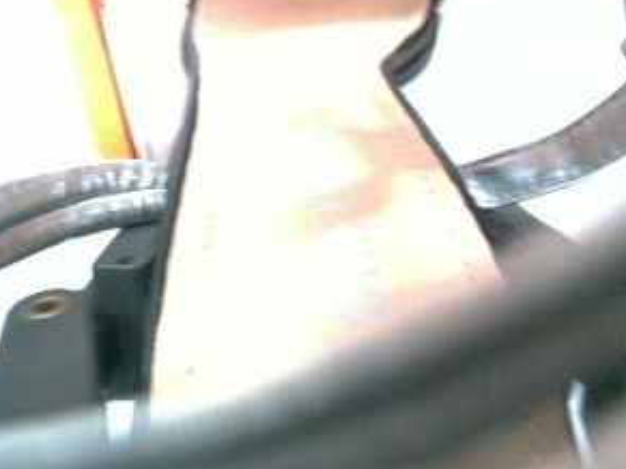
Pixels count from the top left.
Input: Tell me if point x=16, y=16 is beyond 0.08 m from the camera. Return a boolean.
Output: True
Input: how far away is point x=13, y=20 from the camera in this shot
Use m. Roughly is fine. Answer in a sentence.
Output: Point x=13, y=20 is at a depth of 0.16 m.
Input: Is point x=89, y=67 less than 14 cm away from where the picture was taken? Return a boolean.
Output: True
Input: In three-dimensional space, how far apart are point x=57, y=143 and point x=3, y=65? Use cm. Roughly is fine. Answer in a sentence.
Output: The distance separating point x=57, y=143 and point x=3, y=65 is roughly 4 cm.
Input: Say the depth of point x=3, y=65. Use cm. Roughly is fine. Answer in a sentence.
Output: Point x=3, y=65 lies at roughly 15 cm from the camera.
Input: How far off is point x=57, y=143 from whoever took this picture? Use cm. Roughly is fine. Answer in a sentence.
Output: Looking through the camera, point x=57, y=143 is about 14 cm away.
